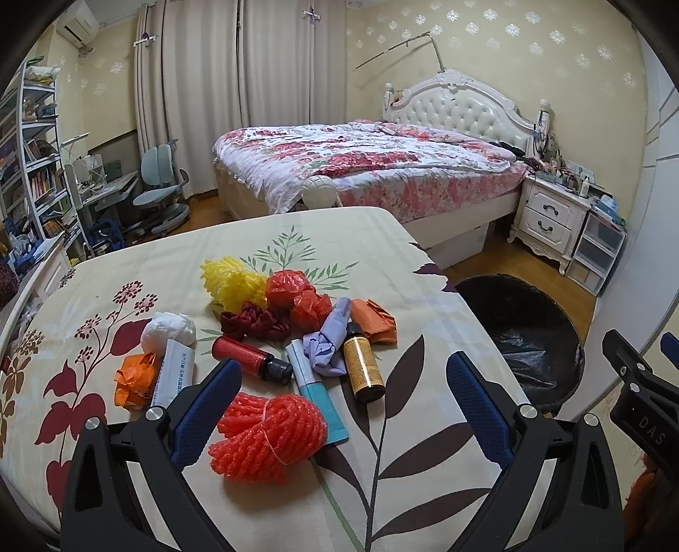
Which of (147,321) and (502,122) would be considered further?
(502,122)

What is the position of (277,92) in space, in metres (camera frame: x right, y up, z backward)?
(-0.717, 2.183, -2.299)

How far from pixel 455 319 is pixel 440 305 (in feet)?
0.08

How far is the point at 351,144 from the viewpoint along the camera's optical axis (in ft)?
3.77

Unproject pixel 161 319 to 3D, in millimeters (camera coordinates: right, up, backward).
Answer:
(-168, -32, -199)

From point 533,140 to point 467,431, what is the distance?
229.4 cm

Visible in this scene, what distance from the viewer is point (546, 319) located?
1.228 feet

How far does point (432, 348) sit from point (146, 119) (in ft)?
9.91

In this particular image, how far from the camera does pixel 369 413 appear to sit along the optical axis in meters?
0.18

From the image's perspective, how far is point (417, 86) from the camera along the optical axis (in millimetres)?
2074

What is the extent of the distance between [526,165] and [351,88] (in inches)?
99.91

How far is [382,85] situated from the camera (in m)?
2.50

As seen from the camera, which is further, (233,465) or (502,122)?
(502,122)

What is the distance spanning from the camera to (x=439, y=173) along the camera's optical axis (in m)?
0.93

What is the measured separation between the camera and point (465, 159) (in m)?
1.12

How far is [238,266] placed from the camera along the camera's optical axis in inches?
10.38

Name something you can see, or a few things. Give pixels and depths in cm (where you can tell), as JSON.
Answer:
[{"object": "yellow foam net", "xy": [231, 278]}, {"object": "teal-and-white tube", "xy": [316, 391], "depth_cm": 18.7}, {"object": "white printed box", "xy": [174, 372], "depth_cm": 17.5}, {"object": "amber bottle", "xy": [363, 367], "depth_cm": 19.1}, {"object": "crumpled lilac cloth", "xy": [331, 340], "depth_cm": 20.8}, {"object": "white wad", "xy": [168, 329], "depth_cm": 19.8}]

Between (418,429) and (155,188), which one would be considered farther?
(155,188)
